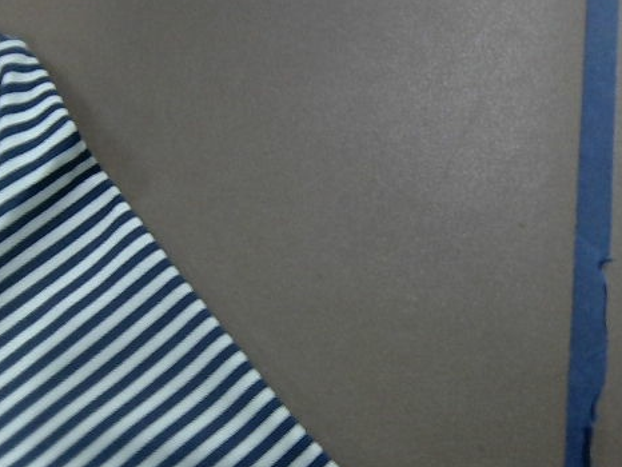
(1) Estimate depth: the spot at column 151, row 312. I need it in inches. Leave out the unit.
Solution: 6.8
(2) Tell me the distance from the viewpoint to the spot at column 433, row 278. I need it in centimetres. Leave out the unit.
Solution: 17.4
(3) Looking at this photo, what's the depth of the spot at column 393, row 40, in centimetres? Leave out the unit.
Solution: 19.2
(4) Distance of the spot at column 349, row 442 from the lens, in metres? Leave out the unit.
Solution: 0.165
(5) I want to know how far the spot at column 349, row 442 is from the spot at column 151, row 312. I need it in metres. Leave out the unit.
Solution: 0.065
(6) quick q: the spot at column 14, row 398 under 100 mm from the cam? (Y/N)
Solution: N
